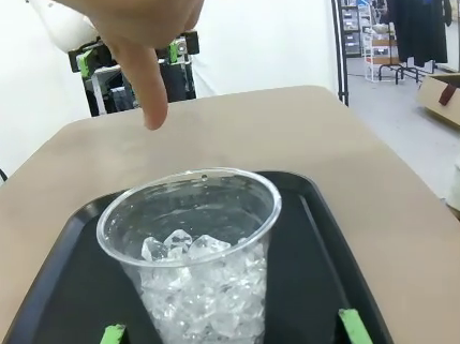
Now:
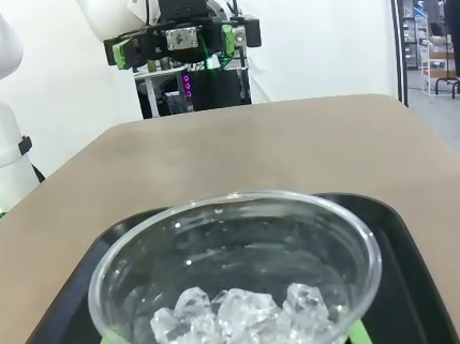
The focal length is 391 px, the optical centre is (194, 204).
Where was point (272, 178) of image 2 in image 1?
[213, 162]
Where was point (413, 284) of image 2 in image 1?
[324, 233]
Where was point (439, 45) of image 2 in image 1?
[381, 33]
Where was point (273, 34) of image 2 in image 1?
[217, 29]
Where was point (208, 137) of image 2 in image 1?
[157, 130]
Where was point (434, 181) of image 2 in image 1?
[350, 157]
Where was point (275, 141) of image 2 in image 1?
[215, 131]
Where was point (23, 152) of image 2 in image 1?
out of view
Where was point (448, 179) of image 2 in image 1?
[362, 155]
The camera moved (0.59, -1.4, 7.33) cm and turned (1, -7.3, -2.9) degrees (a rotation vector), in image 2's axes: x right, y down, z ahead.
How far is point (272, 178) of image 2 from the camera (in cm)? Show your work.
In image 1: (213, 162)
Lens distortion: small
With the camera's turn undone = (213, 162) rotated by (-1, 7.3, 2.9) degrees = (265, 171)
Disparity in x = 265 - 272 = -7 px, too small to triangulate
Depth by eye ~ 39.8 cm
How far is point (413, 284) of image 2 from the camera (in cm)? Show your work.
In image 1: (324, 233)
Lens distortion: too large to triangulate
Depth by eye ~ 20.9 cm
